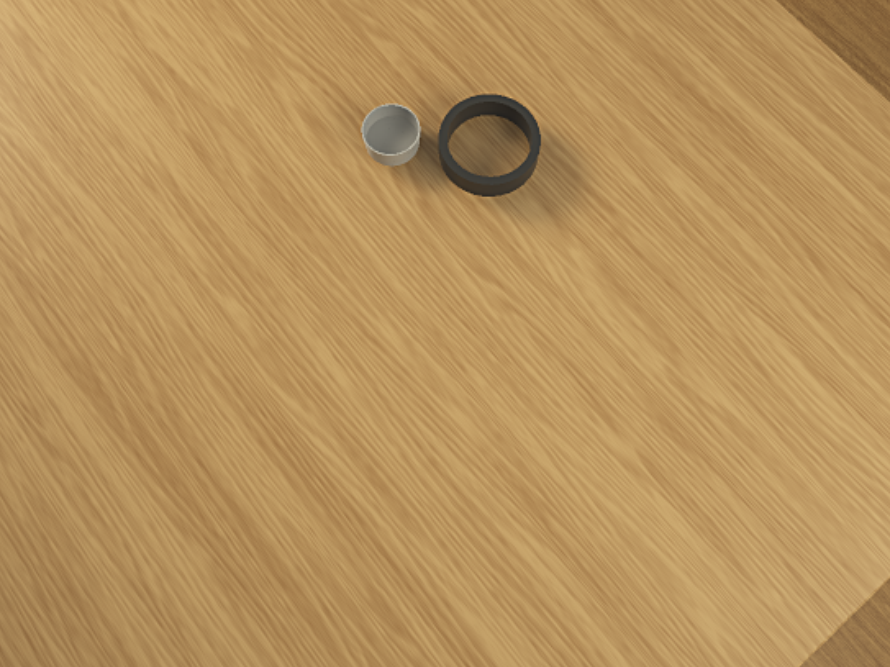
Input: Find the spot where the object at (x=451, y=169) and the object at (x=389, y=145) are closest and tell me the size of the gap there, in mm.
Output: 17
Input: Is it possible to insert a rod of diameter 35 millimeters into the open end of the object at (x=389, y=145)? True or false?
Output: True
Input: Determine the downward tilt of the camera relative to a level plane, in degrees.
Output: 73
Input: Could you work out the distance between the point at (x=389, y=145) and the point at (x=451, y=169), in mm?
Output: 69
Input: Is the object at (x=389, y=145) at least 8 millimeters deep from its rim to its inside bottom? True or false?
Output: True
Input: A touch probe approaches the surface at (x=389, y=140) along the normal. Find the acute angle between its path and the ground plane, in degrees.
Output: 90
